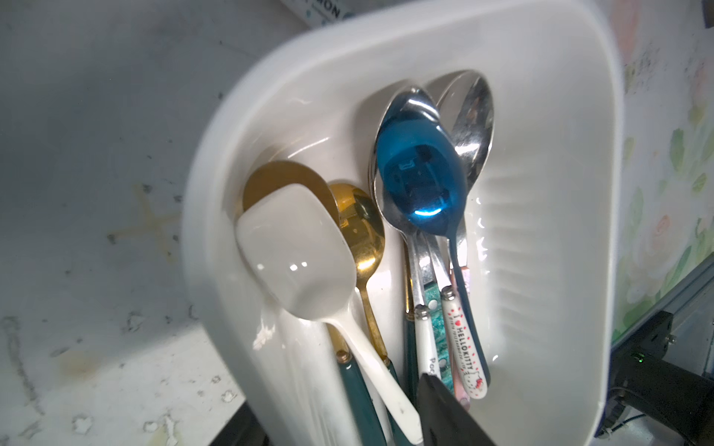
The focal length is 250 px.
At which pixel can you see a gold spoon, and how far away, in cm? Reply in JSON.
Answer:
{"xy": [361, 227], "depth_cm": 12.2}

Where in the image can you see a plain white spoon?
(298, 248)

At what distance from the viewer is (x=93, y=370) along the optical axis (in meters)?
0.104

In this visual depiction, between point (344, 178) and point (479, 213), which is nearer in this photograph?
point (344, 178)

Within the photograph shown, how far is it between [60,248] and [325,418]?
0.143m

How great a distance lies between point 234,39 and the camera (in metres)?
0.097

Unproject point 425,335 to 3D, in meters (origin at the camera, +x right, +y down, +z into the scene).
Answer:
(0.043, 0.057, 0.147)

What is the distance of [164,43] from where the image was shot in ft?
0.296

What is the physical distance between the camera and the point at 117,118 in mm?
90

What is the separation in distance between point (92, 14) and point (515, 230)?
0.211 metres

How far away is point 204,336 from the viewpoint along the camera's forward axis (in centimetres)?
11.8

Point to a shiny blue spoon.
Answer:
(421,173)

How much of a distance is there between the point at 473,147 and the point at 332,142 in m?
0.069

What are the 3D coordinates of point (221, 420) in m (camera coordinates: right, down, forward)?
(-0.068, 0.092, 0.129)

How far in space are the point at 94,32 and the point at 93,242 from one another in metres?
0.069

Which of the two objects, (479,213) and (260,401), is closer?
(260,401)

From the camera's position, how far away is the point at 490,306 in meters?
0.183

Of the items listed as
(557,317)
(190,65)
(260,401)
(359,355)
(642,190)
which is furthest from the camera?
(642,190)

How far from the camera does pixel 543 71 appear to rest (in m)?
0.098

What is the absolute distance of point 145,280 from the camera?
0.341 feet
